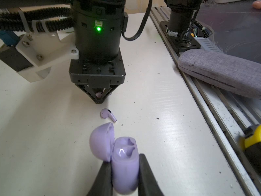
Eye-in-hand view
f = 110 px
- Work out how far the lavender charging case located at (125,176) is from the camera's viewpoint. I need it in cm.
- About 7.1 centimetres.
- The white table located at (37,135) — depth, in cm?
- About 18.6 centimetres.
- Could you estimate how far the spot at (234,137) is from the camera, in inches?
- About 6.8 inches.
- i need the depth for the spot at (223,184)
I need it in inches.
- About 5.6 inches.
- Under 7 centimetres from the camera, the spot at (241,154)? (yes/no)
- No.
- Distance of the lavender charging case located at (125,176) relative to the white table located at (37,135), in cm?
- About 19.8 centimetres.
